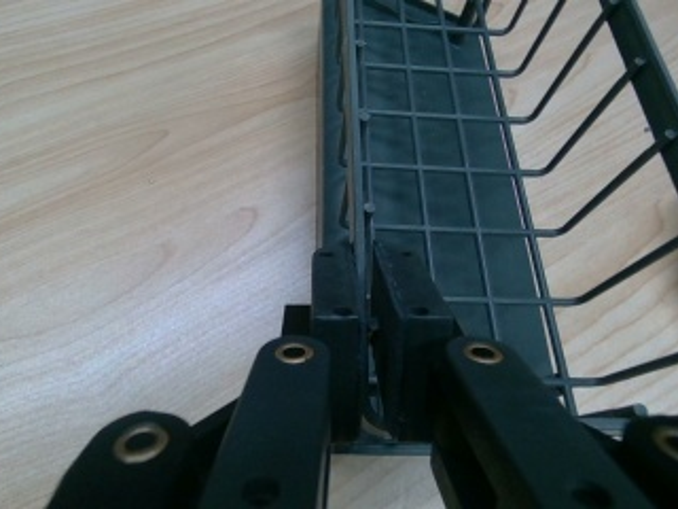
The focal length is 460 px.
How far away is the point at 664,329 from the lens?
0.699 ft

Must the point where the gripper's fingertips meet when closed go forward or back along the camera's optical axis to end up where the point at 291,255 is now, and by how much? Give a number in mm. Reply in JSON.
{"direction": "forward", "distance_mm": 94}

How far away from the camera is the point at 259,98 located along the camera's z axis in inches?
9.73

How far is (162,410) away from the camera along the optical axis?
0.563ft

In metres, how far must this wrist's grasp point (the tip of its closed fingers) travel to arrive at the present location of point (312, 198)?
0.116

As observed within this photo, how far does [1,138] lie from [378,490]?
23.6 centimetres

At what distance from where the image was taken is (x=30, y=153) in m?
0.215

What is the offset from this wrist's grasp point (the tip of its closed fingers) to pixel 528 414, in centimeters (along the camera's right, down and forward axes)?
(2.0, 1.3, -5.5)

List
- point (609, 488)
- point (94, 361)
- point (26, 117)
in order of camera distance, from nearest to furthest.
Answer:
1. point (609, 488)
2. point (94, 361)
3. point (26, 117)

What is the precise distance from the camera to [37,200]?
0.204 meters

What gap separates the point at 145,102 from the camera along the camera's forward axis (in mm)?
236

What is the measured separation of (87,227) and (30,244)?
25 millimetres

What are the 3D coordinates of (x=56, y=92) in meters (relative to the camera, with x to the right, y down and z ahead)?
(-0.149, -0.085, 0.233)

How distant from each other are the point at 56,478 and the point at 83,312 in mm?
62

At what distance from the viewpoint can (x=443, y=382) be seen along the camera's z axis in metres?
0.073

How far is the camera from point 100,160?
21.8cm

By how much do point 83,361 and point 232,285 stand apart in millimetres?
65

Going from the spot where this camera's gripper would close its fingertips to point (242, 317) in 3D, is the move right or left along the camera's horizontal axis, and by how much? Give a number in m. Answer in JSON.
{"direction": "left", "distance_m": 0.045}

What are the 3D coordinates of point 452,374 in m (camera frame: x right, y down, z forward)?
(0.017, 0.018, 0.070)

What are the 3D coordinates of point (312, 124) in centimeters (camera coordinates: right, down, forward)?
(-1.4, -6.9, 24.3)

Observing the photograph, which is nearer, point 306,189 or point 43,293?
point 43,293

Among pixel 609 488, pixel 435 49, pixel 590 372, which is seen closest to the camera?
pixel 609 488

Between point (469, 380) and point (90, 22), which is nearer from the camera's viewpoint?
point (469, 380)

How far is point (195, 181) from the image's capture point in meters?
0.219

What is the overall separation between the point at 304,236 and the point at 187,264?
5.4 centimetres

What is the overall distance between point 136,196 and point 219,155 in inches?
1.75

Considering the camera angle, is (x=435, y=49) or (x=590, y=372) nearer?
(x=590, y=372)
